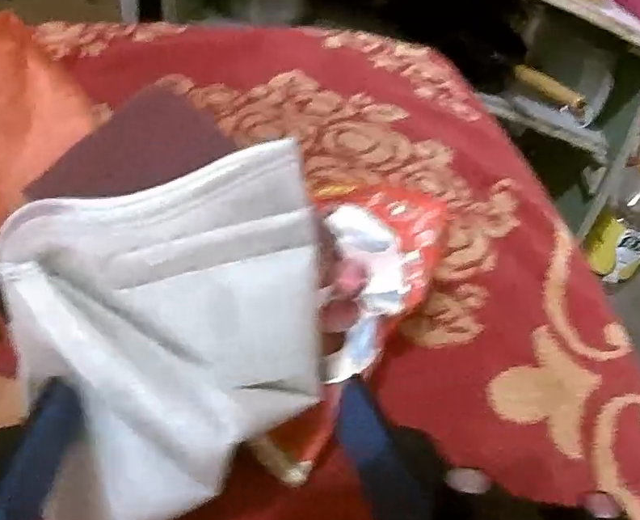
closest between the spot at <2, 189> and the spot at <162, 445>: the spot at <162, 445>
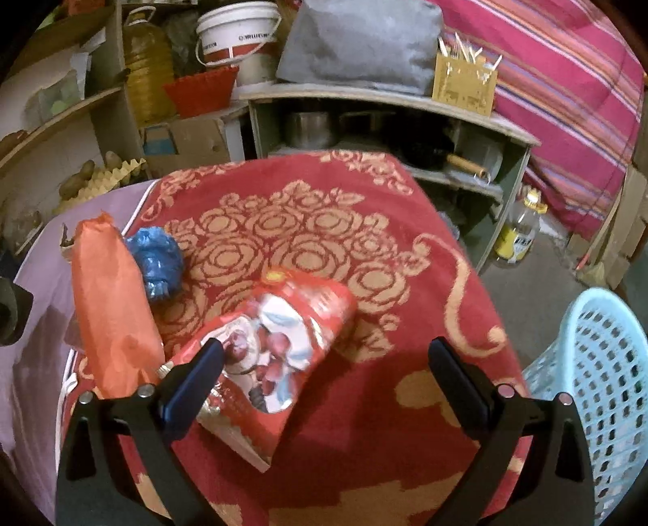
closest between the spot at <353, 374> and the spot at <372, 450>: the spot at <372, 450>
